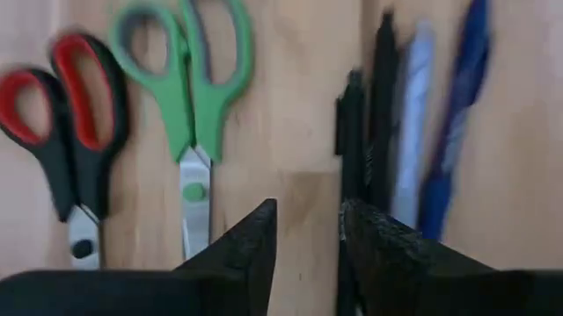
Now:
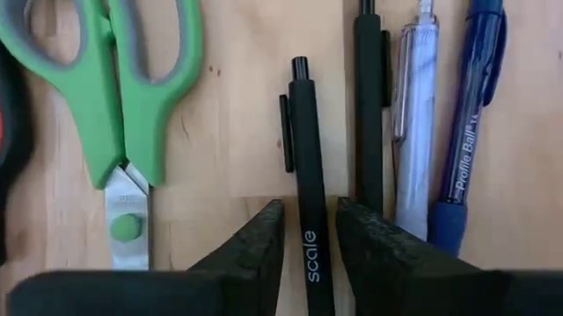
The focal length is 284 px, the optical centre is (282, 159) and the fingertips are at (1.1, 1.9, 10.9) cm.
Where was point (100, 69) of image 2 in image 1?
[179, 79]
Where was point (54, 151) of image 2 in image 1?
[144, 137]
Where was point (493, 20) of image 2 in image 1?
[478, 39]
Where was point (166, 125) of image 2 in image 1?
[225, 117]
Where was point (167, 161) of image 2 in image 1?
[225, 144]
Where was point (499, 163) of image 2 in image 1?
[484, 151]
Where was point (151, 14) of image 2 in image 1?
[217, 40]
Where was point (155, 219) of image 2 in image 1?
[215, 186]
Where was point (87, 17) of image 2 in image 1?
[172, 40]
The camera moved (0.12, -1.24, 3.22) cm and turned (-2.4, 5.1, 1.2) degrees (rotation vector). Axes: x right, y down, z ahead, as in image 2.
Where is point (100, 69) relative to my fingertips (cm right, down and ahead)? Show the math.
Same point in image 1: (179, 79)
Lens distortion: small
Corrected for the turn = (179, 79) rotated by (2.4, -5.1, -1.2) degrees = (146, 65)
Disparity in x = 146 − 100 = 46 px
Pixels from centre = 146 − 282 = -136 px
Depth = (focal length × move right − pixels from centre × move ahead) ÷ disparity = (284 × 0.12 − (-136) × 3.22) ÷ 46 = (34.08 − (-437.92)) ÷ 46 = 472 ÷ 46 = 10.3 cm
Right of the camera = (x − centre x) × depth ÷ focal length = (100 − 282) × 10.3 ÷ 284 = -6.6 cm
Down from the camera = (y − centre y) × depth ÷ focal length = (69 − 159) × 10.3 ÷ 284 = -3.3 cm
From the fingertips = (right, down, depth) − fingertips = (-6.6, -3.3, 10.3) − (1.1, 1.9, 10.9) = (-7.7, -5.2, -0.6) cm
Between the fingers? no
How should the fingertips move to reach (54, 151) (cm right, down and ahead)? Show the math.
Same point in image 1: (144, 137)
Lens distortion: small
Corrected for the turn = (144, 137) rotated by (2.4, -5.1, -1.2) degrees = (110, 127)
Disparity in x = 110 − 54 = 56 px
Pixels from centre = 110 − 282 = -172 px
Depth = (focal length × move right − pixels from centre × move ahead) ÷ disparity = (284 × 0.12 − (-172) × 3.22) ÷ 56 = (34.08 − (-553.84)) ÷ 56 = 587.92 ÷ 56 = 10.5 cm
Right of the camera ≈ -8.6 cm
Down from the camera ≈ -0.3 cm
From the fingertips = (right, down, depth) − fingertips = (-8.6, -0.3, 10.5) − (1.1, 1.9, 10.9) = (-9.7, -2.2, -0.4) cm
Between the fingers? no
